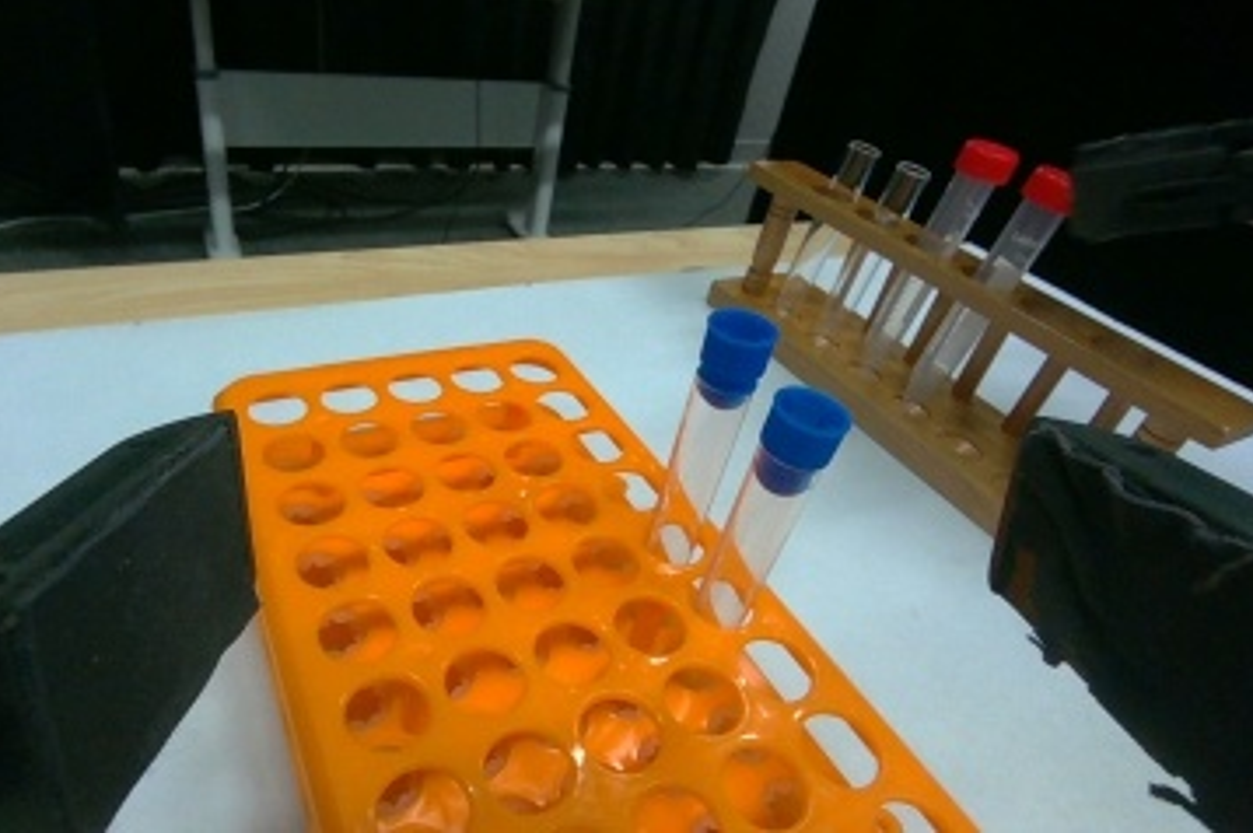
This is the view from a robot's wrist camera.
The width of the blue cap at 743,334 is 1.6cm.
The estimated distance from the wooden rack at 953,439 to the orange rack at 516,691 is 26.6cm.
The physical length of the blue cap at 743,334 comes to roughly 2.3cm.
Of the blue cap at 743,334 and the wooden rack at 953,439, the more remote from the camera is the wooden rack.
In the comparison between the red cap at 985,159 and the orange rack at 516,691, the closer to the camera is the orange rack.
